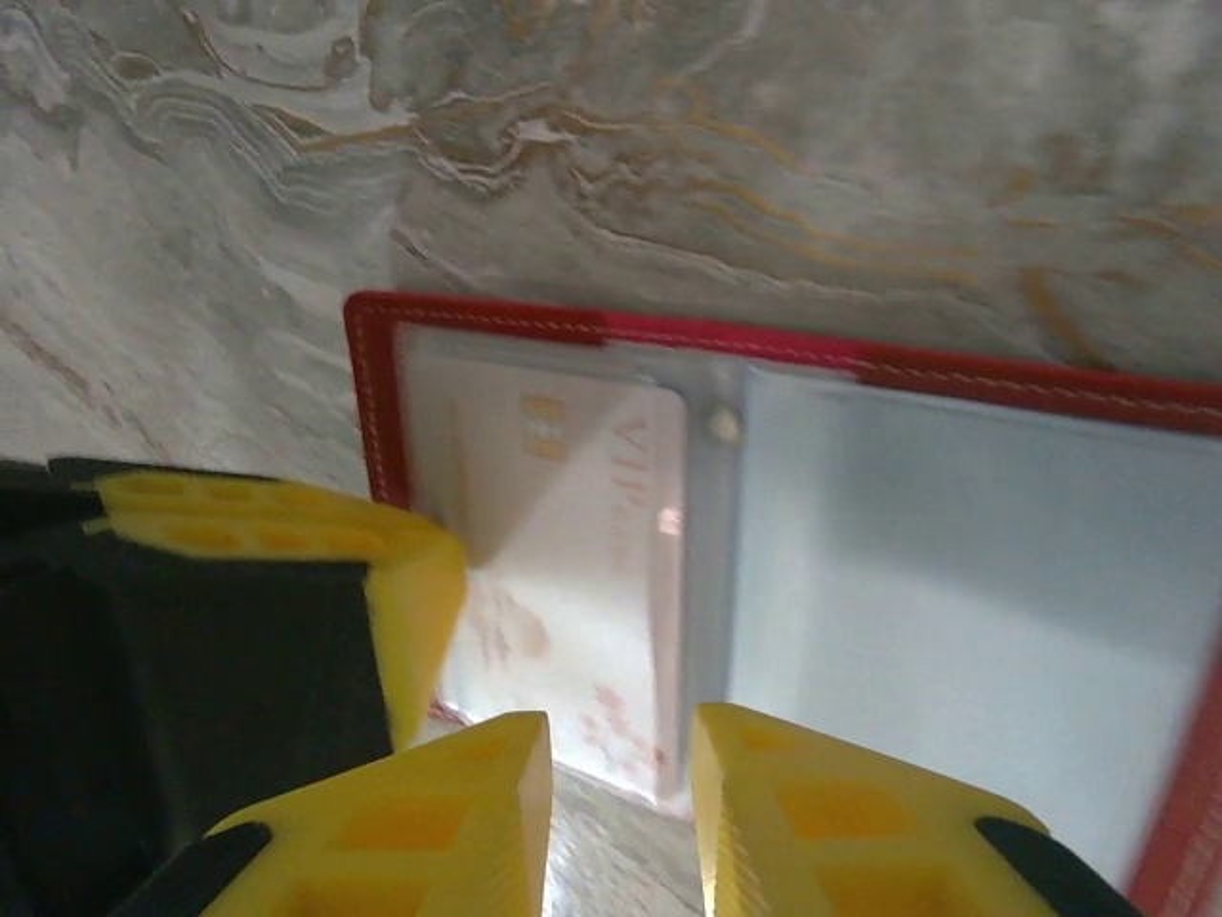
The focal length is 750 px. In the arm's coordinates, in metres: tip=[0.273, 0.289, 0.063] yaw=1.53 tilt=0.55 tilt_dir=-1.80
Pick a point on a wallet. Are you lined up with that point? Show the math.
Wallet: pixel (944, 562)
Where the gripper would land: (744, 596)
Offset right in the image ≈ 0.030 m
Offset up in the image ≈ 0.013 m
Image right, in the arm's axes = (cos(yaw), sin(yaw)) = (cos(1.53), sin(1.53)) = (0.041, 0.999)
Image up, in the arm's axes = (-sin(yaw), cos(yaw)) = (-0.999, 0.041)
Move = offset right × image right + offset up × image up = 0.030 × (0.041, 0.999) + 0.013 × (-0.999, 0.041) = (-0.012, 0.031) m
New position = tip + move = (0.273, 0.289) + (-0.012, 0.031) = (0.261, 0.320) m
Distance to move = √((-0.012)² + 0.031²) = 0.033 m
Lined up (within 0.02 m)? 0.033 ≥ 0.02, so no
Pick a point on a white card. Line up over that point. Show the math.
White card: pixel (548, 469)
Where the gripper would land: (744, 596)
Offset right in the image ≈ -0.038 m
Offset up in the image ≈ 0.017 m
Image right, in the arm's axes = (cos(yaw), sin(yaw)) = (cos(1.53), sin(1.53)) = (0.041, 0.999)
Image up, in the arm's axes = (-sin(yaw), cos(yaw)) = (-0.999, 0.041)
Move = offset right × image right + offset up × image up = -0.038 × (0.041, 0.999) + 0.017 × (-0.999, 0.041) = (-0.019, -0.037) m
New position = tip + move = (0.273, 0.289) + (-0.019, -0.037) = (0.254, 0.252) m
Distance to move = √((-0.019)² + (-0.037)²) = 0.042 m
Already lined up (within 0.02 m)? 0.042 ≥ 0.02, so no
